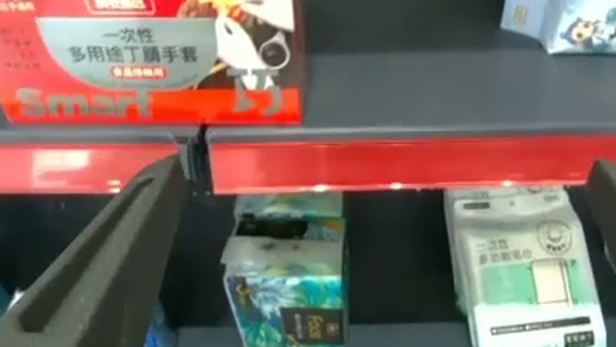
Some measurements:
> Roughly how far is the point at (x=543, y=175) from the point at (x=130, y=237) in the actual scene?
I'd say 368 millimetres.
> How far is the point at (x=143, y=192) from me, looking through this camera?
Approximately 117 millimetres.
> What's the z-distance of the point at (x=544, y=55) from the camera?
Somewhere near 492 millimetres.
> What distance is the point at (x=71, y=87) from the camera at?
The depth is 422 millimetres.
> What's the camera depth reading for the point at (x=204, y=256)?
Roughly 751 millimetres from the viewpoint.
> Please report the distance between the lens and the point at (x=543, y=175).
Maybe 399 millimetres.
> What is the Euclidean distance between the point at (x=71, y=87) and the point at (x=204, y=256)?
The distance is about 379 millimetres.
